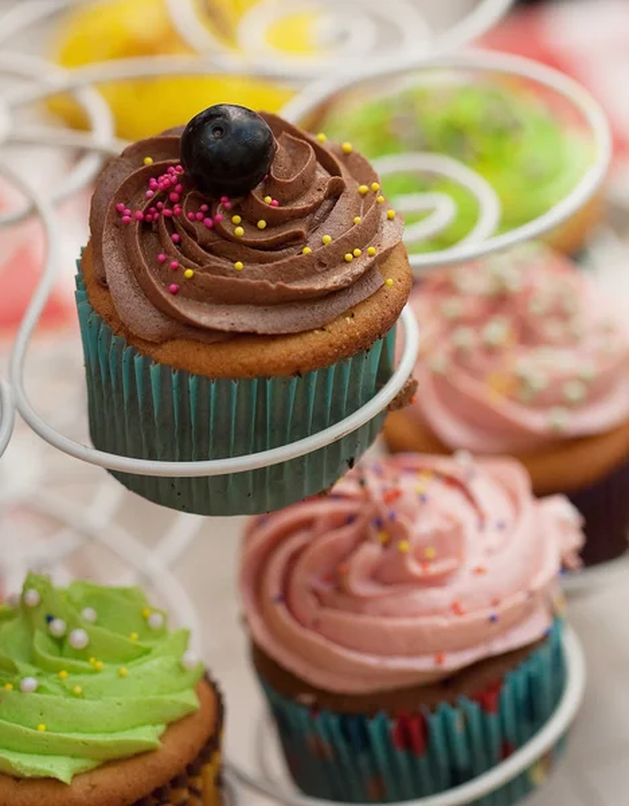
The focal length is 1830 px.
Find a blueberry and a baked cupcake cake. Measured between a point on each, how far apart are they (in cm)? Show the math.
Blueberry: pixel (227, 151), depth ≈ 32.7 cm
Baked cupcake cake: pixel (238, 304), depth ≈ 33.7 cm
Difference across the image ≈ 2.7 cm
Depth difference = 33.7 − 32.7 = 1.0 cm
Distance = √(difference across the image² + depth difference²) = √(2.7² + 1.0²) = 2.9 cm
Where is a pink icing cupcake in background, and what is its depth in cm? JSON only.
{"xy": [410, 623], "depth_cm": 41.2}
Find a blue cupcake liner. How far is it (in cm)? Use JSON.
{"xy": [223, 422], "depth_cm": 34.4}
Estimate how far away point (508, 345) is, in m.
0.524
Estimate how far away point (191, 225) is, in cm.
33.9
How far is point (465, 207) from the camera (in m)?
0.598
